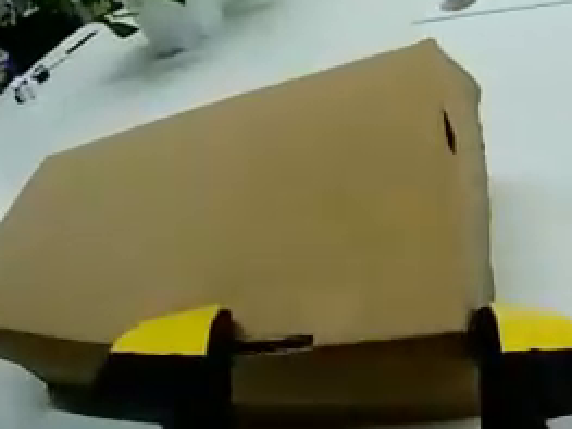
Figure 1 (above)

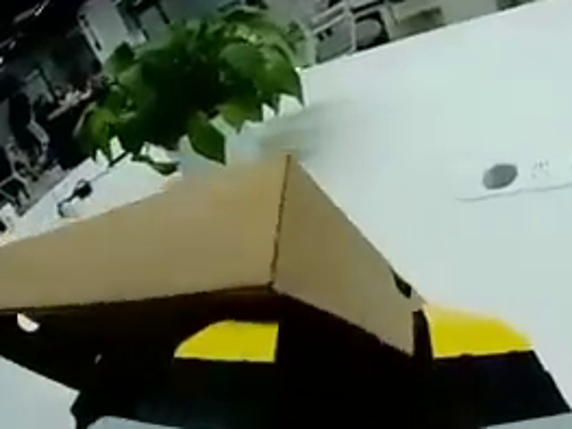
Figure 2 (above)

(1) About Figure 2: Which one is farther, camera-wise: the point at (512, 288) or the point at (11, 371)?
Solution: the point at (11, 371)
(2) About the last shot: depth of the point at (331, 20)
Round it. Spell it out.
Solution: one hundred fifty-one inches
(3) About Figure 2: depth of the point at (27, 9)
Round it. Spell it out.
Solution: two hundred eight inches
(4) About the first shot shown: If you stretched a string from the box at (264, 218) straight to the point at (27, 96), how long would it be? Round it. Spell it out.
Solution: forty-six inches
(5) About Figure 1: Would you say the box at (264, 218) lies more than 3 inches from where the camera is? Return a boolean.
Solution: true
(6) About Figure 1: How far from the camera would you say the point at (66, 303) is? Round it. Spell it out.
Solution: seven inches
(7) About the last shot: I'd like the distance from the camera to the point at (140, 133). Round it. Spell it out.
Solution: twenty-five inches
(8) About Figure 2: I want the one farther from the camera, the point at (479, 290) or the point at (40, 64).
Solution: the point at (40, 64)
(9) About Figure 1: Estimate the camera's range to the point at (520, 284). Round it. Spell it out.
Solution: eight inches
